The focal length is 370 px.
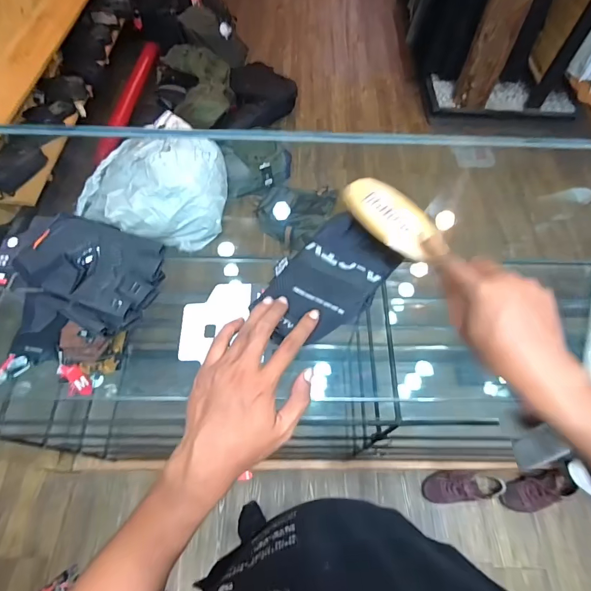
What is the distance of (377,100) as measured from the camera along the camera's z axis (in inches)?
89.64

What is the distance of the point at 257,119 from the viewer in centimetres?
191.5

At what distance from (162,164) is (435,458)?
5.226ft

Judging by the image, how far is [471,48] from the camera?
196.7cm

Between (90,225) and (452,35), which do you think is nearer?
(90,225)

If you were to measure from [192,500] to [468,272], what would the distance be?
0.312m

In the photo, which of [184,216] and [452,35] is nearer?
[184,216]

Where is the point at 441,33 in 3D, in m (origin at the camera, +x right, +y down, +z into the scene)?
(0.844, -1.518, 2.056)

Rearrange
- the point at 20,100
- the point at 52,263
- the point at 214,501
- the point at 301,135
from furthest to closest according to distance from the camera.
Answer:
the point at 20,100, the point at 301,135, the point at 52,263, the point at 214,501

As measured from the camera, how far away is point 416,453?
1.367m

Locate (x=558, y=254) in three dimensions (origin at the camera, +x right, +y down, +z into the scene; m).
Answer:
(1.179, -0.189, 1.627)

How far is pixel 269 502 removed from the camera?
134.8 centimetres

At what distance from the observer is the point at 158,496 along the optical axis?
1.093ft

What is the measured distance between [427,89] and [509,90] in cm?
51.9

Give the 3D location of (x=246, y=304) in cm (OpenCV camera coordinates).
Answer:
(-5.3, 0.8, 41.3)

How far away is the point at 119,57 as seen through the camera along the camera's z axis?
203.5cm

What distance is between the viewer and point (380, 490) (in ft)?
4.482

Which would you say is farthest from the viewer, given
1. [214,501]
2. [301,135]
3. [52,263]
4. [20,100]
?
[20,100]

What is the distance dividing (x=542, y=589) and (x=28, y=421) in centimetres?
160.5

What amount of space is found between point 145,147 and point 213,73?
2.465 ft

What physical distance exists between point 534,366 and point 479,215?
195.4cm

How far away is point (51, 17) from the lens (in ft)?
5.592

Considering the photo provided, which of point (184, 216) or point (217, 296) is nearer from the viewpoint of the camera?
point (217, 296)
